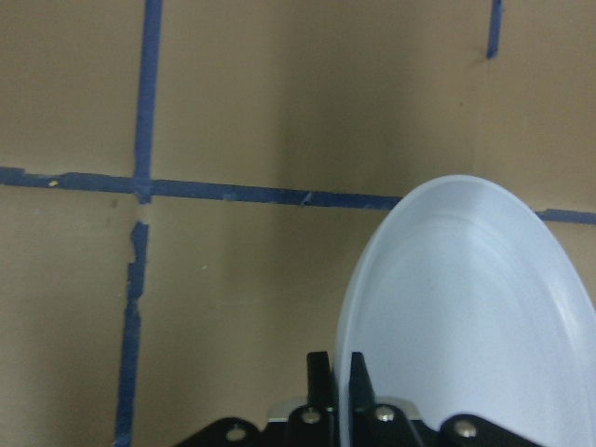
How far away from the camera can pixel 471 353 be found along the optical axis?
20.2 centimetres

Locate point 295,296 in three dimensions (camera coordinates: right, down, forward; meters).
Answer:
(-0.003, 0.048, 0.292)

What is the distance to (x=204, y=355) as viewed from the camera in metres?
0.28

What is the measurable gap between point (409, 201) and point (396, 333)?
0.06 meters

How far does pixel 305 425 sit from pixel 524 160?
0.31 metres

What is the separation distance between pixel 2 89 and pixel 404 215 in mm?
226

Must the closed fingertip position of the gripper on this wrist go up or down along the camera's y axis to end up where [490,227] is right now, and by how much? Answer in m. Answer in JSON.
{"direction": "up", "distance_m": 0.056}

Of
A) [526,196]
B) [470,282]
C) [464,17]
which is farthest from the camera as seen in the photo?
[526,196]

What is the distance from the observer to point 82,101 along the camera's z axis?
0.25 m

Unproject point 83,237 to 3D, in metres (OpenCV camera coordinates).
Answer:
(-0.127, 0.007, 0.253)

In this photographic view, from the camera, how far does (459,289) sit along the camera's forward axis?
20.3cm

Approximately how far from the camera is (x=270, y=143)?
0.28m

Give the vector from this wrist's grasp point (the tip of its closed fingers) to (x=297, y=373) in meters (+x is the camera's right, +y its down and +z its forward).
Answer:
(-0.014, 0.044, 0.136)

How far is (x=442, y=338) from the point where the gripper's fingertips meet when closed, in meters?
0.06

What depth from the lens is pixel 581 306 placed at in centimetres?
21.5

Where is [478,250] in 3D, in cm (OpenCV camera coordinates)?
(8.6, 1.2, 21.0)

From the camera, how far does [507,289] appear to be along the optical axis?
21.4 centimetres

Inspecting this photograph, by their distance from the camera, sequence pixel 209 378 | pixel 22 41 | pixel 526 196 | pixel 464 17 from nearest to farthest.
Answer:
1. pixel 22 41
2. pixel 209 378
3. pixel 464 17
4. pixel 526 196

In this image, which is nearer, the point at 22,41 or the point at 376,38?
the point at 22,41

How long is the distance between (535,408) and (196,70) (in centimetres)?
26.3

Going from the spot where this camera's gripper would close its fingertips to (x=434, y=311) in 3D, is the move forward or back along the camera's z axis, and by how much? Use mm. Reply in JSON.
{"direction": "forward", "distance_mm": 36}

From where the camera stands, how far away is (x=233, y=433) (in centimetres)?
10.5

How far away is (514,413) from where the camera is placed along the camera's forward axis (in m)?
0.21

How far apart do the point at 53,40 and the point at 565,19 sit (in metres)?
0.37

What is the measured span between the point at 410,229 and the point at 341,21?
0.17 meters

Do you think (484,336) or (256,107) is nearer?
(484,336)

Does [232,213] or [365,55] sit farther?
[365,55]
